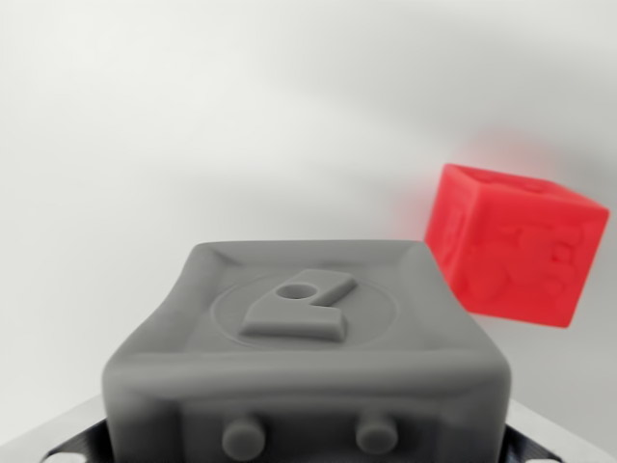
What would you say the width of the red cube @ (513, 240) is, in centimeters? 7.1 centimeters
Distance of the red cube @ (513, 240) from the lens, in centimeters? 19.7 centimeters.
